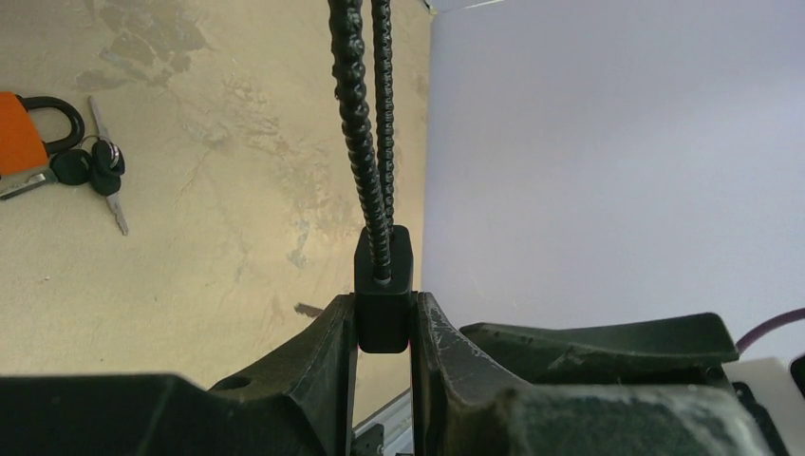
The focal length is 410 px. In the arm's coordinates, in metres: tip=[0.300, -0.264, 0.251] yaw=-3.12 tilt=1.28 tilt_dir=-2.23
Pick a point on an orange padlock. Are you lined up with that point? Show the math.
Orange padlock: pixel (26, 152)
Where the gripper would land, going straight down: (43, 272)
Gap right in the image: about -0.018 m
Gap up in the image: about 0.069 m
Image right, in the arm's axes = (cos(yaw), sin(yaw)) = (cos(-3.12), sin(-3.12)) = (-1.000, -0.022)
Image up, in the arm's axes = (-sin(yaw), cos(yaw)) = (0.022, -1.000)
Move = gap right * image right + gap up * image up = -0.018 * (-1.000, -0.022) + 0.069 * (0.022, -1.000) = (0.020, -0.069) m
Target = tip + move = (0.300, -0.264) + (0.020, -0.069) = (0.320, -0.333) m
Length of the move = sqrt(0.020^2 + (-0.069)^2) = 0.072 m
Lined up (within 0.02 m)? 0.072 >= 0.02, so no
